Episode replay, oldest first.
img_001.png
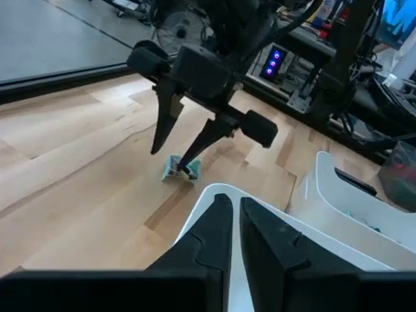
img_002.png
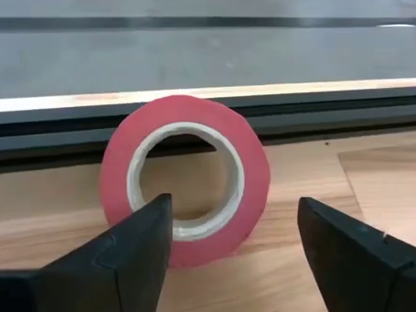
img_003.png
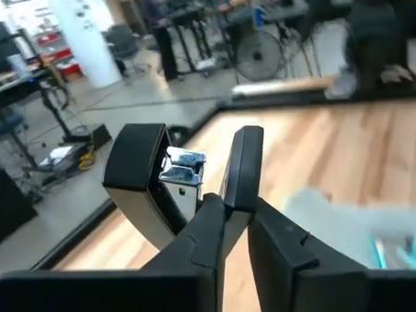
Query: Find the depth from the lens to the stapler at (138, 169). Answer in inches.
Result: about 4.4 in
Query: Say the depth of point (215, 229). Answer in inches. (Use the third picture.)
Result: about 3.0 in
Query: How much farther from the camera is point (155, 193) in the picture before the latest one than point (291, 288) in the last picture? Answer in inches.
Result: 4.2 in
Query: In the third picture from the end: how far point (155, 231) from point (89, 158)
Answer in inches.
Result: about 4.5 in
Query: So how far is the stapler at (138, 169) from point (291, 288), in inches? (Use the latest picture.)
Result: about 2.8 in
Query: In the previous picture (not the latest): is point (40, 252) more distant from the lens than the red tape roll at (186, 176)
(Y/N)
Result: N
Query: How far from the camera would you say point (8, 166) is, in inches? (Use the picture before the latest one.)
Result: about 6.3 in
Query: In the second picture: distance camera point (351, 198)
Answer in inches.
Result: about 7.5 in
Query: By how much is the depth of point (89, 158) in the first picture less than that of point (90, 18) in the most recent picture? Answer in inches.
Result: 152.9 in
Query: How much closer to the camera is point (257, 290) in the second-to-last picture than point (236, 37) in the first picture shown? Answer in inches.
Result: 5.4 in
